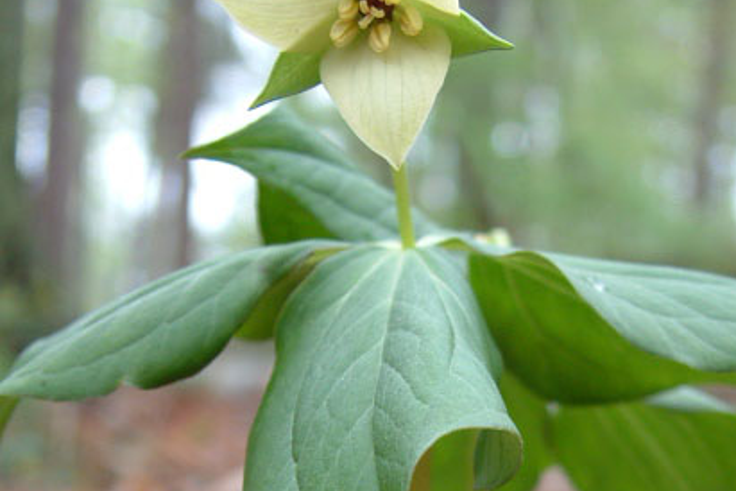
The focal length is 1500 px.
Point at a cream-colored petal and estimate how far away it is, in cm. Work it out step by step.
Pixel: (387, 88)
Edge pixels: (353, 129), (437, 29)
Size in pixels = √((437 - 353)² + (129 - 29)²) = 131 px
True size ≈ 3.3 cm
Distance from the camera = focal length × true size / size in pixels = 1500 × 3.3 / 131 = 37.8 cm
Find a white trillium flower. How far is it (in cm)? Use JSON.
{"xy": [366, 24], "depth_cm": 37.4}
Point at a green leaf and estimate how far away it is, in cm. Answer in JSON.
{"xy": [369, 418], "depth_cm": 34.1}
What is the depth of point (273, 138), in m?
0.44
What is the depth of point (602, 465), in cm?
48.7
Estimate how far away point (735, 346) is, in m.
0.36
